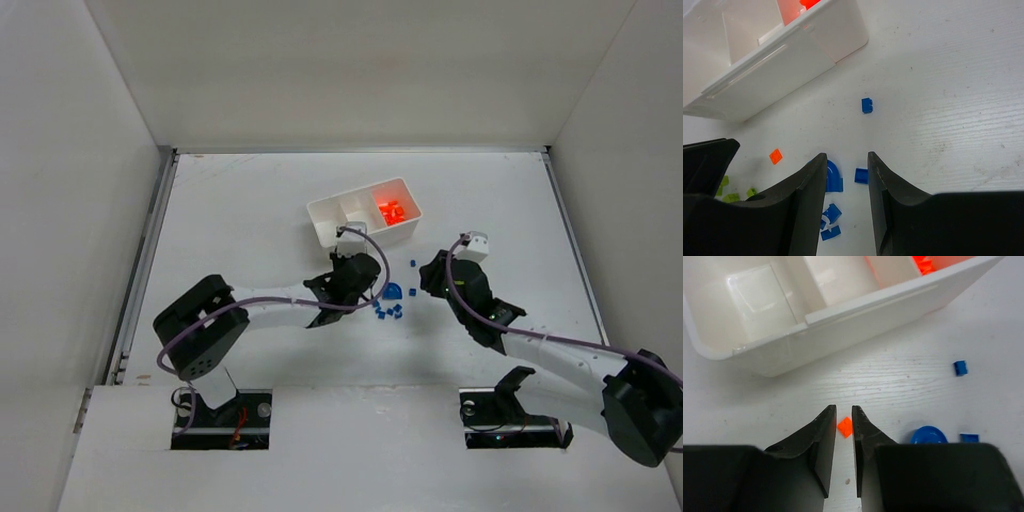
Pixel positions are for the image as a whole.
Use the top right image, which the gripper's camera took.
Operator: distance from fingertips to the single blue brick near (867, 105), in inches? Number only.
Robot: 4.3
Operator: How far forward, along the gripper's axis, is the tray near (773, 68) from the tips of the jaws, in inches? Number only.
Robot: 5.0
Operator: side-to-side offset of the orange brick near (775, 156) from fingertips
In inches, please. Number only. Use signs: + is right.
Robot: -4.1
